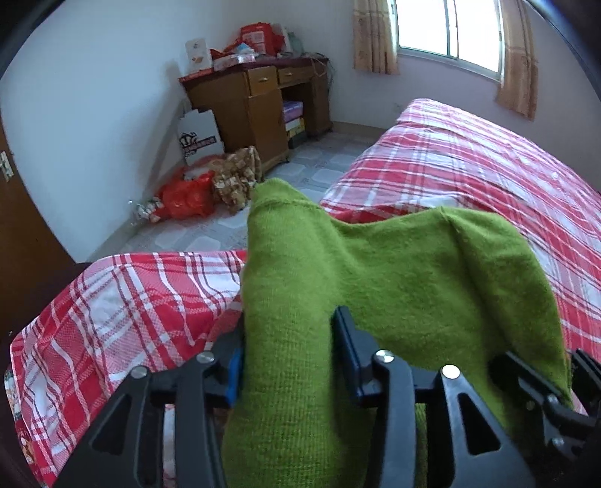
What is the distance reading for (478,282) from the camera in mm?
117

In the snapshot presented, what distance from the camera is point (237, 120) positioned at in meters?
1.196

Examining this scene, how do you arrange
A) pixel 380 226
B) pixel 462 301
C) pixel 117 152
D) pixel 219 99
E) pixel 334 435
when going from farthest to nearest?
pixel 219 99
pixel 117 152
pixel 380 226
pixel 462 301
pixel 334 435

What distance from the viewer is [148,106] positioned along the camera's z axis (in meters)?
0.993

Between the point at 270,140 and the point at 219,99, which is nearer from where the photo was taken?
the point at 219,99

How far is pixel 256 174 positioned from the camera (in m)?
1.342

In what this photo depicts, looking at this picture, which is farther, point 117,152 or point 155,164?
point 155,164

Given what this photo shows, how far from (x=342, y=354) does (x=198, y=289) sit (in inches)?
7.47

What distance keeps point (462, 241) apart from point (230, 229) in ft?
3.670

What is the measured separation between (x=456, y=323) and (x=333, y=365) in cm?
8.1

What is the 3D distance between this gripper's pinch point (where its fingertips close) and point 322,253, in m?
0.041

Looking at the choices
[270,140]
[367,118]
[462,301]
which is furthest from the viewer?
[367,118]

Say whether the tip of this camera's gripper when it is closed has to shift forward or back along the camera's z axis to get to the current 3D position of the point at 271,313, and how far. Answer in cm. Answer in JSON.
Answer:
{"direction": "back", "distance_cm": 3.4}

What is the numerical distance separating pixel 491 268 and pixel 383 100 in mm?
2094

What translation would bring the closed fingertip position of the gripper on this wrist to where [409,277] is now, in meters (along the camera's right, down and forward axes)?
(0.074, -0.021, 0.002)

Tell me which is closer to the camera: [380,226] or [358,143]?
[380,226]

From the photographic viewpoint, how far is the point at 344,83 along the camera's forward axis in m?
1.605

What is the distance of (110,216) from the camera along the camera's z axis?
107.4 centimetres

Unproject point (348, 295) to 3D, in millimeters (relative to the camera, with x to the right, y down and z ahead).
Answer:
(32, 23, 131)

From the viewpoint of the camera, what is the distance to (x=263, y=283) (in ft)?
0.358

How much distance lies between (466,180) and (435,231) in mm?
176

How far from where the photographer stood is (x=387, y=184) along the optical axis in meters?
0.251

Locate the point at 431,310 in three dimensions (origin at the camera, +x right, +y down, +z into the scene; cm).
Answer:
(8.1, 3.2, 11.5)

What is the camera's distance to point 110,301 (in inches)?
6.13

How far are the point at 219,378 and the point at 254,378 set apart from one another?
0.014 m

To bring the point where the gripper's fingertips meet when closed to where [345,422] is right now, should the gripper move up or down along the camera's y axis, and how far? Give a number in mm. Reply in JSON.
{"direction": "down", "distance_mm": 38}

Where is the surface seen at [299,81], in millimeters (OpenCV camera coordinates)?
(40, -1283, 1335)
